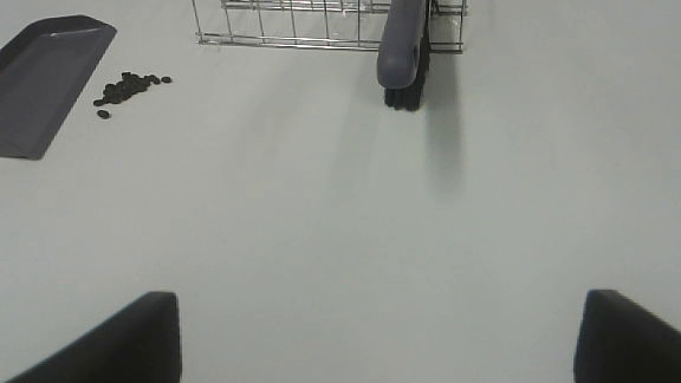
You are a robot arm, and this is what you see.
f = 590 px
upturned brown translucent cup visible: NO
